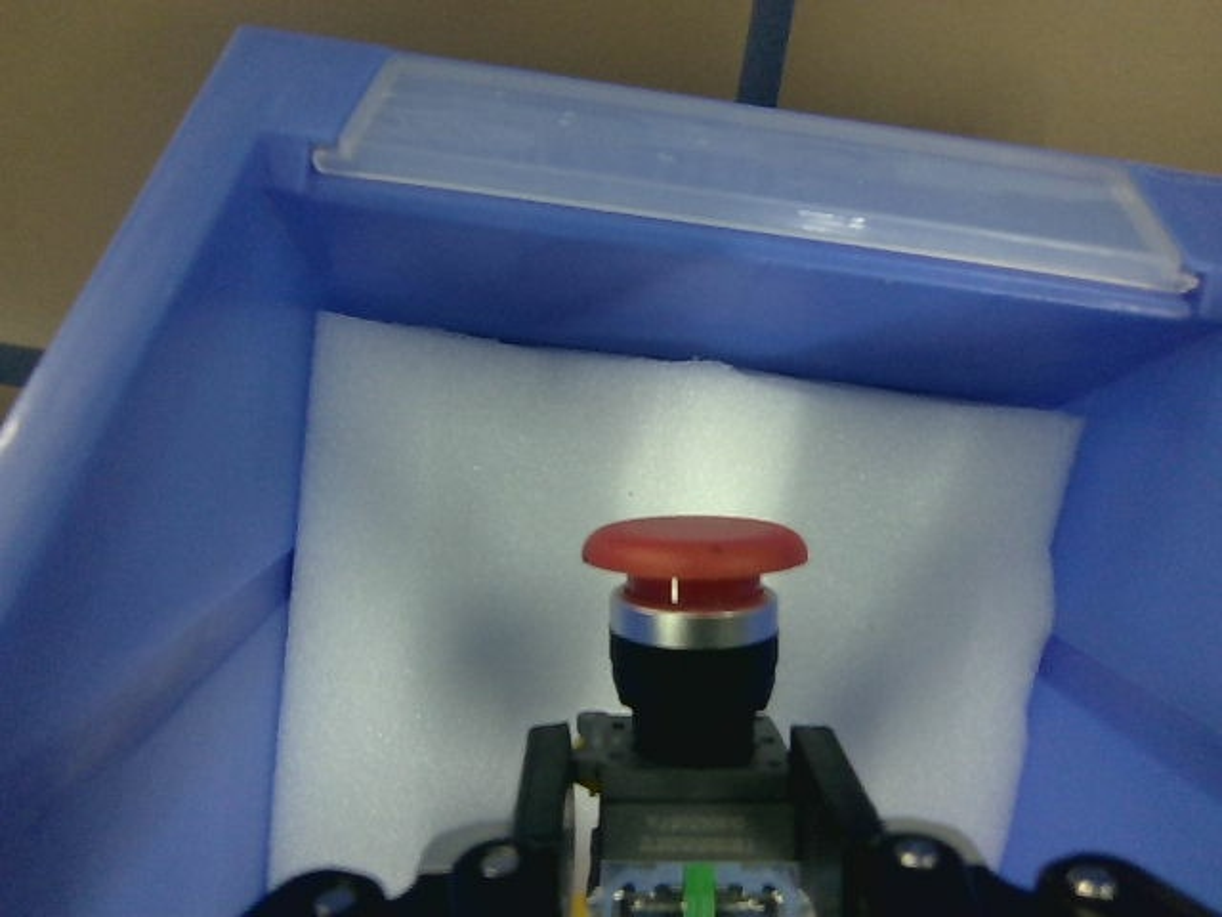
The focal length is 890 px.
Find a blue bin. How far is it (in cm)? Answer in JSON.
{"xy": [149, 440], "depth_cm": 12.1}
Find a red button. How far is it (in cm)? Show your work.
Position in the image: (684, 562)
Edges: (589, 563), (802, 563)
Size in pixels = 802 − 589 = 213 px
Actual size ≈ 3.8 cm
Distance = focal length × actual size / size in pixels = 890 × 3.8 / 213 = 15.9 cm
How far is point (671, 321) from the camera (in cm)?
18.1
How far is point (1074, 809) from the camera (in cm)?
19.3
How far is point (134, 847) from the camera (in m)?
0.134
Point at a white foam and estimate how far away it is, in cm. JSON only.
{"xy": [468, 459], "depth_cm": 19.2}
